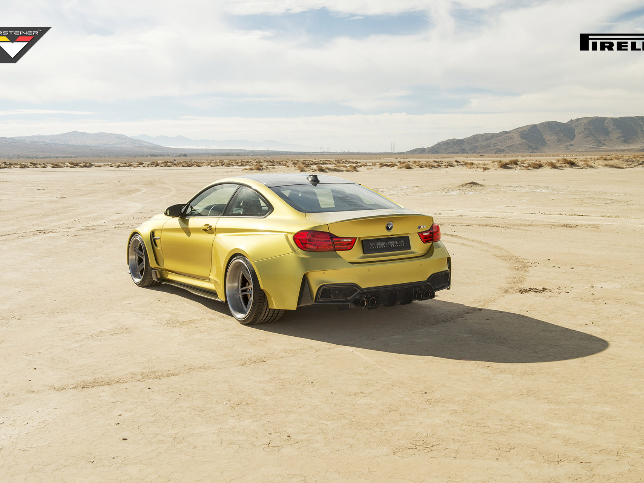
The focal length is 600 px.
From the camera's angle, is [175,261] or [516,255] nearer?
[175,261]

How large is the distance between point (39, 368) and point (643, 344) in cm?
519

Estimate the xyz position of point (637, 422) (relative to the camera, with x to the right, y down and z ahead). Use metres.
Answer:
(1.96, 1.12, 3.76)

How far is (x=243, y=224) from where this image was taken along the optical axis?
6.33m

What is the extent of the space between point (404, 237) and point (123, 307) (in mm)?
3383

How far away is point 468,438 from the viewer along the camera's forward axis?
3543 mm

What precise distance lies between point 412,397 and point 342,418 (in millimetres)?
622

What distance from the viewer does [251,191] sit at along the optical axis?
21.8ft

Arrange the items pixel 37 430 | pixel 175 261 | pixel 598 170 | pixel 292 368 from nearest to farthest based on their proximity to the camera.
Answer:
pixel 37 430
pixel 292 368
pixel 175 261
pixel 598 170

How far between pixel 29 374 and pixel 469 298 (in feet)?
16.0

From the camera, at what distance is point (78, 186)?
33.1m

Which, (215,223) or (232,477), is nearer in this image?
(232,477)

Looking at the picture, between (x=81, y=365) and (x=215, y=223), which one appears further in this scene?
(x=215, y=223)

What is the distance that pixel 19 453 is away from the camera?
3.39 m

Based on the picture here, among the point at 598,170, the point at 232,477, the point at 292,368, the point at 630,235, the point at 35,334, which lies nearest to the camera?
the point at 232,477

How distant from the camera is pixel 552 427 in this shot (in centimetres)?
370

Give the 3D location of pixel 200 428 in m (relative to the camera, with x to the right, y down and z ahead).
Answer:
(-0.75, 1.15, 3.71)

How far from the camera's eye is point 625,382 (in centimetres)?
448

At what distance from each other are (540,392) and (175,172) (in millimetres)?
55150

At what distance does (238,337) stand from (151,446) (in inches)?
92.9

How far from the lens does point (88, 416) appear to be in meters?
3.92

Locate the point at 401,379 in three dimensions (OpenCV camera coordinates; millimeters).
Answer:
(605, 1044, 4582)

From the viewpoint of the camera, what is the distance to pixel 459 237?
493 inches
